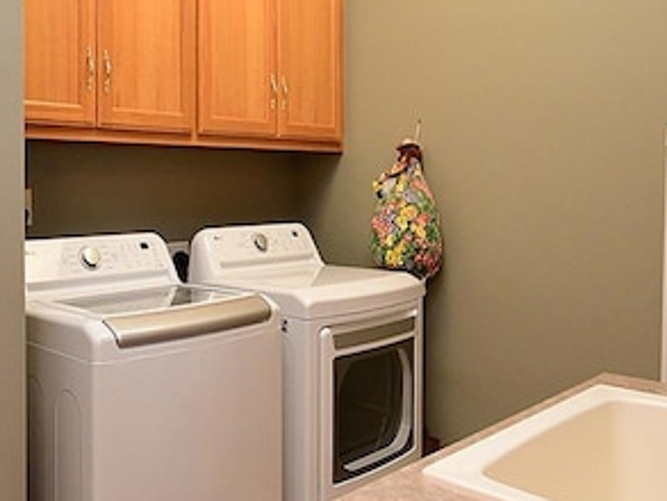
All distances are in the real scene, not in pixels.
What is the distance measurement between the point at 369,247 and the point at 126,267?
3.55 feet

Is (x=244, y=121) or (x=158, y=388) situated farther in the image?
(x=244, y=121)

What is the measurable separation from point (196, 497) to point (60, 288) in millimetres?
727

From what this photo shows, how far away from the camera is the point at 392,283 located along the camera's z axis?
2.48 m

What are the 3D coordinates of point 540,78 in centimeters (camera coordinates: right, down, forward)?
(70, -60, 248)

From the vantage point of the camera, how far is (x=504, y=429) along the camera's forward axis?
112 cm

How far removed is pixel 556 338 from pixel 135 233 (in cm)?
152

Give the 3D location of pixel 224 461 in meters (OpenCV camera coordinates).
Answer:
(-0.29, 0.54, 1.92)

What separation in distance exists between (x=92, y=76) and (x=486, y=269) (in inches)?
60.2

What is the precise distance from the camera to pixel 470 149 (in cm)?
266

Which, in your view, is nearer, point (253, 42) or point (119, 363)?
point (119, 363)

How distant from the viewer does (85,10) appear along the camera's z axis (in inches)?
81.3

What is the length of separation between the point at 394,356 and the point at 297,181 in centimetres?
103

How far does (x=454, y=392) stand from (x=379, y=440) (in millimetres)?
371

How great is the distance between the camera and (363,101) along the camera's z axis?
2.96 metres

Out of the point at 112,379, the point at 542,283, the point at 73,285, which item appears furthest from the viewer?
the point at 542,283

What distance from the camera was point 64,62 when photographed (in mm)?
2030

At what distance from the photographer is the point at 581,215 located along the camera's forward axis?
2.45 m

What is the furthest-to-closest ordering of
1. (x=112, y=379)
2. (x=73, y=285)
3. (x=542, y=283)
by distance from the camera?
(x=542, y=283)
(x=73, y=285)
(x=112, y=379)

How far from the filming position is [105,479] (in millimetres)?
1683

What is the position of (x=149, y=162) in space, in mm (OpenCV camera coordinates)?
(-719, -343, 2687)

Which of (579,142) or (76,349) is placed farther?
(579,142)

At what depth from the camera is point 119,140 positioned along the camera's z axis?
222cm
